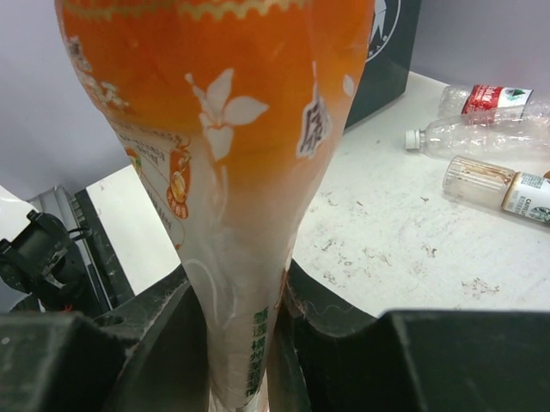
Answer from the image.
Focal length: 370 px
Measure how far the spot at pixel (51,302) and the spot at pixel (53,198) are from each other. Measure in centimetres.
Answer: It comes to 28 centimetres.
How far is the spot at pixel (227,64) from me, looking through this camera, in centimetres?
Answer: Around 5 centimetres.
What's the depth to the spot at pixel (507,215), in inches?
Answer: Estimated at 20 inches.
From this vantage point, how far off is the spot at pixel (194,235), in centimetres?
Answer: I'd estimate 7 centimetres.
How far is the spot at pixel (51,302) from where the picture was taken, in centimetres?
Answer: 49 centimetres.
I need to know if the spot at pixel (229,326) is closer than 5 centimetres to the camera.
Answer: no
